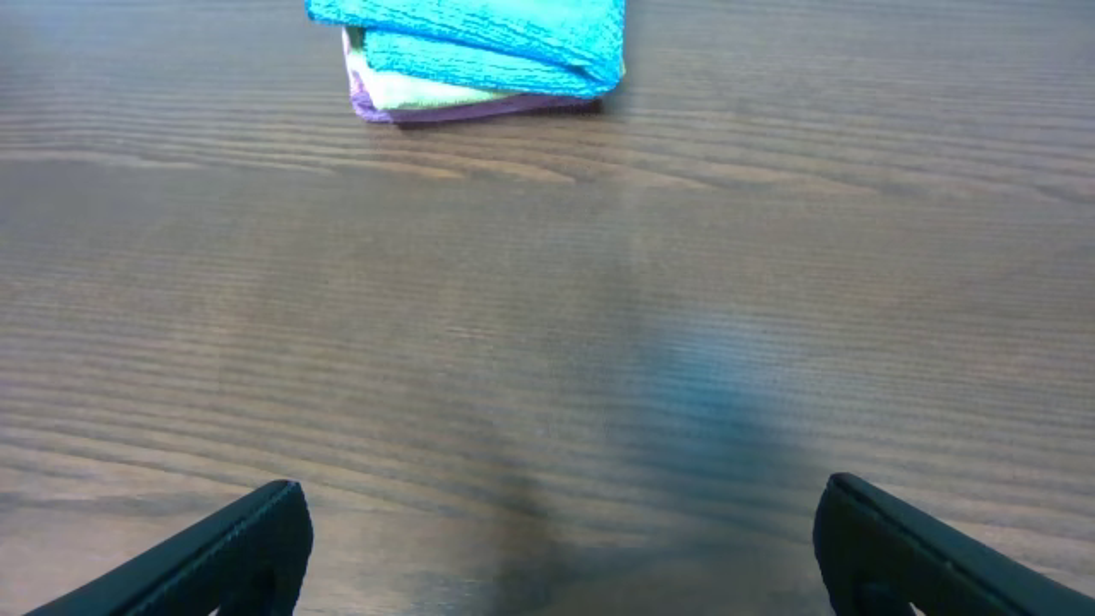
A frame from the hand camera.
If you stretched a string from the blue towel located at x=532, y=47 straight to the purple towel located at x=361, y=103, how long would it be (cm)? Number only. 11.2
